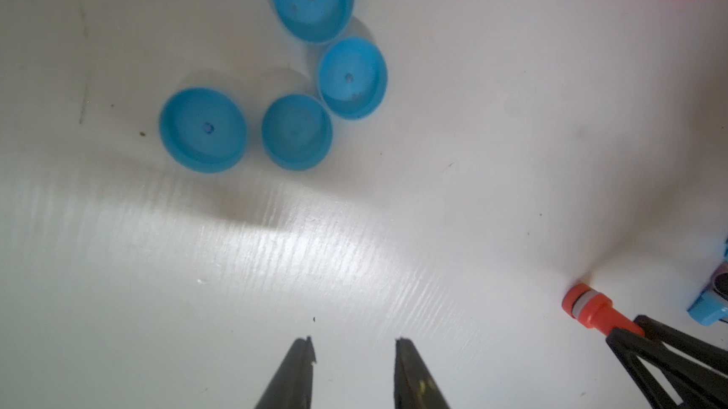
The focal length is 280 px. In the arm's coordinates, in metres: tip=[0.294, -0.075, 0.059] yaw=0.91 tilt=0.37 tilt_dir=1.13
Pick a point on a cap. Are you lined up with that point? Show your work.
Cap: pixel (201, 123)
Spot straight below the gripper: (319, 268)
Offset right in the image ≈ -0.039 m
Offset up in the image ≈ 0.066 m
Image right, in the arm's axes = (cos(yaw), sin(yaw)) = (cos(0.91), sin(0.91)) = (0.614, 0.790)
Image up, in the arm's axes = (-sin(yaw), cos(yaw)) = (-0.790, 0.614)
Move = offset right × image right + offset up × image up = -0.039 × (0.614, 0.790) + 0.066 × (-0.790, 0.614) = (-0.076, 0.010) m
Target = tip + move = (0.294, -0.075) + (-0.076, 0.010) = (0.218, -0.065) m
Length of the move = √((-0.076)² + 0.010²) = 0.077 m
Lined up (within 0.02 m)? 0.077 ≥ 0.02, so no
